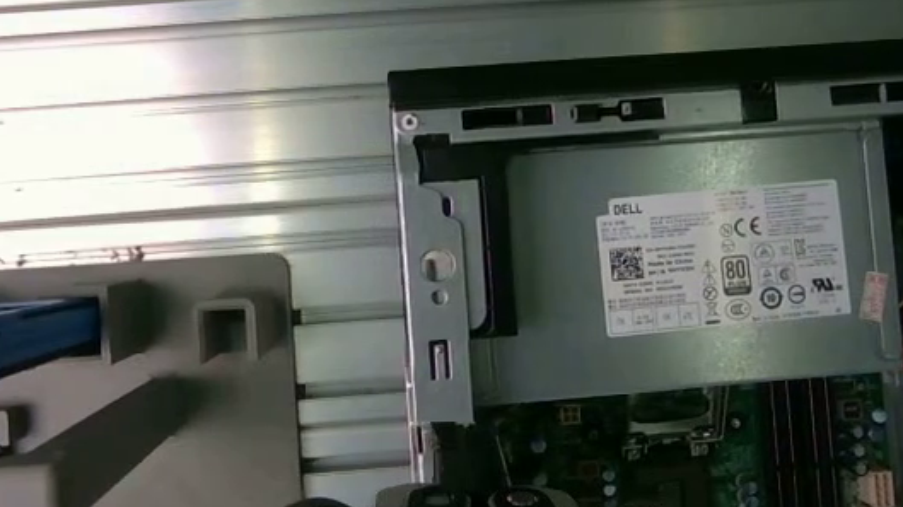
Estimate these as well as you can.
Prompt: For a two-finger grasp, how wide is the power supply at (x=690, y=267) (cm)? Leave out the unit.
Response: 7.8

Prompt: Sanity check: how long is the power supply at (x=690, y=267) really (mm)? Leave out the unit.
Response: 120

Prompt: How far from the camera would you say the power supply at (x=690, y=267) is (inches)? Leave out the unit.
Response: 8.2

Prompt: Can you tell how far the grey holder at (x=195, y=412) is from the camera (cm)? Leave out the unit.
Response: 35.5

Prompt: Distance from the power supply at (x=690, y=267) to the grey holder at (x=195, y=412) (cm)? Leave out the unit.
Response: 26.6

